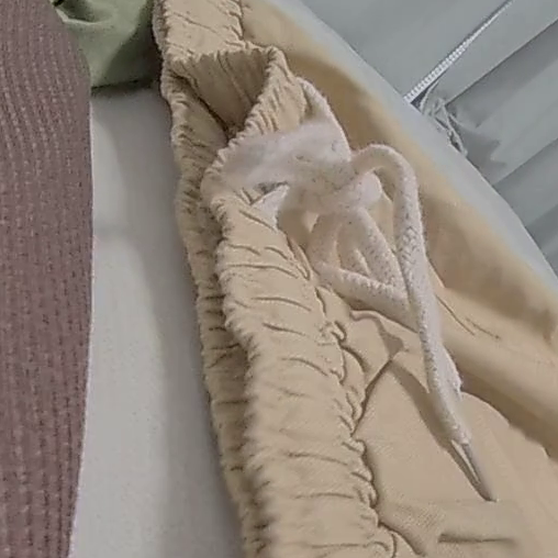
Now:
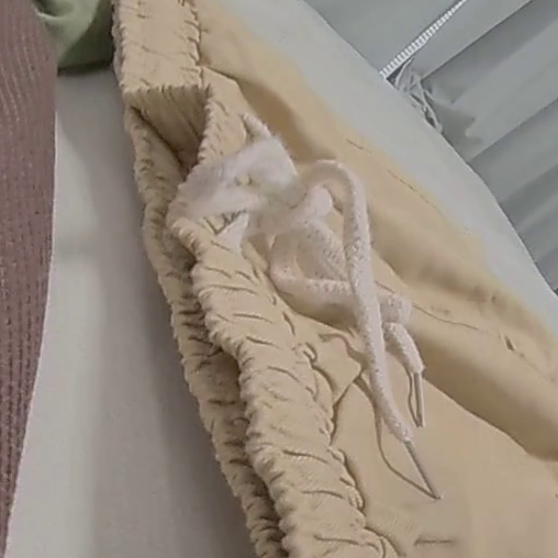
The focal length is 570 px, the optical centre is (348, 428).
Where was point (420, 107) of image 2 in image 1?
[445, 130]
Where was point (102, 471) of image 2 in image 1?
out of view
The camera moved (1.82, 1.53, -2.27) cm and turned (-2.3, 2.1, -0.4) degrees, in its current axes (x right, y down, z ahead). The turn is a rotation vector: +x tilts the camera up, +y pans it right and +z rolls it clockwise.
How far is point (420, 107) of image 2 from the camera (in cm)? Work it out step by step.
In image 1: (445, 130)
Lens distortion: too large to triangulate
Estimated depth ≈ 134.5 cm
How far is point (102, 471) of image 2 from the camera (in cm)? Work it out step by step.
In image 1: out of view, so can't triangulate
Estimated depth ≈ 10.4 cm
